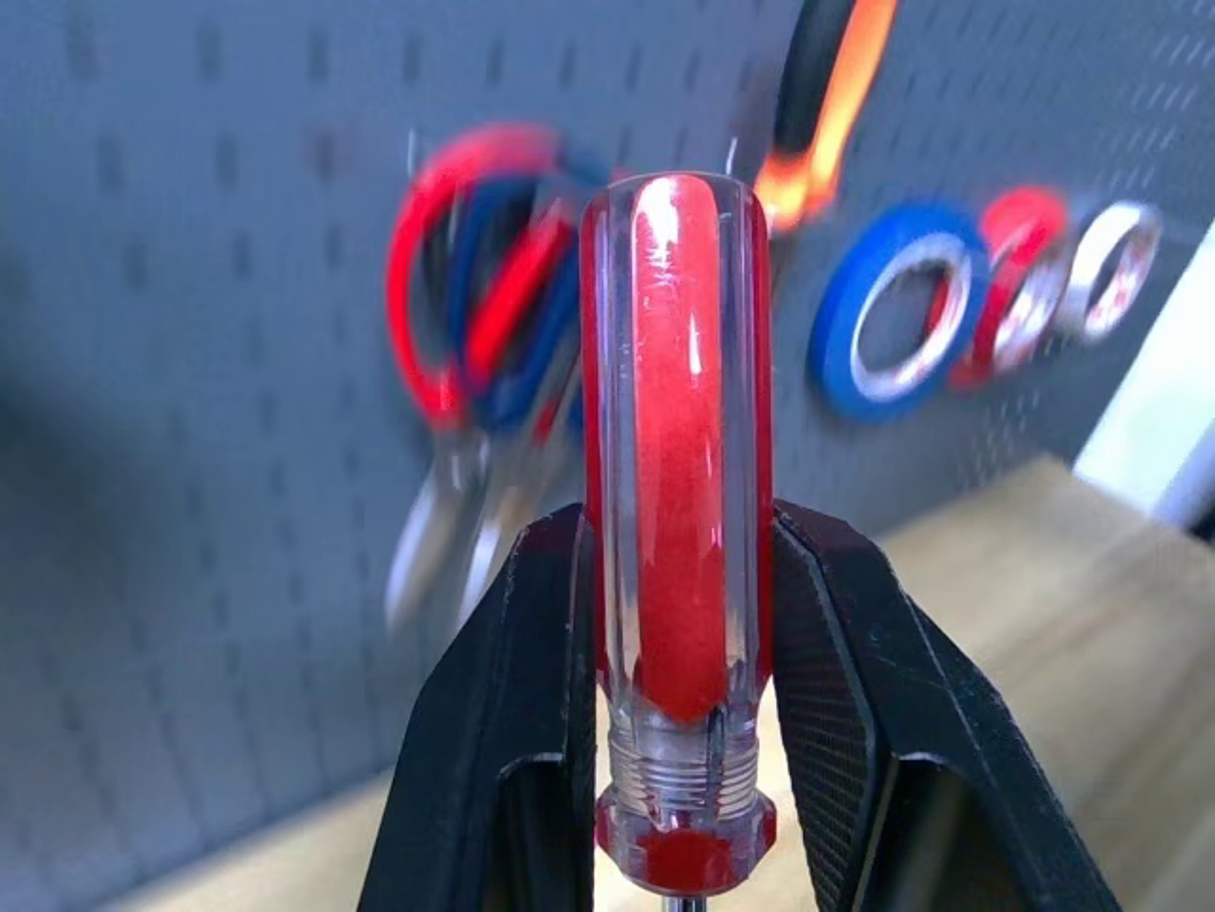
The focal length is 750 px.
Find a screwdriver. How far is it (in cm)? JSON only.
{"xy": [676, 360], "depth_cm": 8.7}
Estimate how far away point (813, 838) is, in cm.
7.6
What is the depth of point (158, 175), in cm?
17.5
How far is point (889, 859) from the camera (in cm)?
6.4
